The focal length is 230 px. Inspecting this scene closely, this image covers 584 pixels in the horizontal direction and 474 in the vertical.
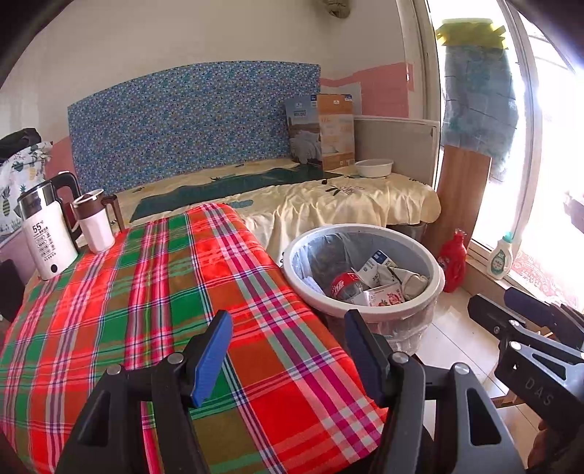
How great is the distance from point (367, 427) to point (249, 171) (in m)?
1.446

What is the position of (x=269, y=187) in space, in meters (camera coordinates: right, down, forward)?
(-0.089, -0.301, 0.973)

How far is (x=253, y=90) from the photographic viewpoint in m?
1.278

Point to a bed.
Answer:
(328, 197)

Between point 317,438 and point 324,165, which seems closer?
point 317,438

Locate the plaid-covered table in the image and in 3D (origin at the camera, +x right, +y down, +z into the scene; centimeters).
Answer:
(145, 298), at (-19.8, 6.1, 26.0)

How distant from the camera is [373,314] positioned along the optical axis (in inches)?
8.83

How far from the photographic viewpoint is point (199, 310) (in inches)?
9.60

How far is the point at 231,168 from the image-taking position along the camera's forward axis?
1.428 metres

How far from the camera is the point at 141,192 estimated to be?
3.773 ft

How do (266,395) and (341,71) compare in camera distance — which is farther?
(341,71)

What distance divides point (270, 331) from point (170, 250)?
0.268 meters

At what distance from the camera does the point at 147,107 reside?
40.80 inches

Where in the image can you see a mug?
(93, 226)

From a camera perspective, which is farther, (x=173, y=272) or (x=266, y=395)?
(x=173, y=272)

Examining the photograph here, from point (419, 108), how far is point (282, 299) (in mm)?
1397

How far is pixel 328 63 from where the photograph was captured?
1.332 metres

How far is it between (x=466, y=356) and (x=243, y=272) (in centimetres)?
90.6

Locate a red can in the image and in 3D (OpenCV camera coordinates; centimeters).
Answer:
(341, 286), at (8.6, 5.2, 36.0)

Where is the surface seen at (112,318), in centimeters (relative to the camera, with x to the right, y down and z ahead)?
(-23.7, 8.5, 22.3)

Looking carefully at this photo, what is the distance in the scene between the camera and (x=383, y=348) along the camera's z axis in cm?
8.1

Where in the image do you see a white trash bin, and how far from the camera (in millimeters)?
(292,255), 345 millimeters

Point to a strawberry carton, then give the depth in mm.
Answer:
(386, 297), 292 mm
